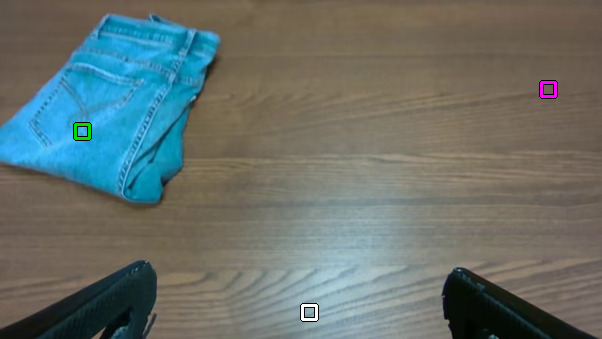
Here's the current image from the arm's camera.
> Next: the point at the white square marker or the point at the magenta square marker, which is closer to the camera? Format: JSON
{"estimate": "point at the white square marker"}
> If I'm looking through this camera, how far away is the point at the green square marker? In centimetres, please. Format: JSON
{"estimate_cm": 41.0}
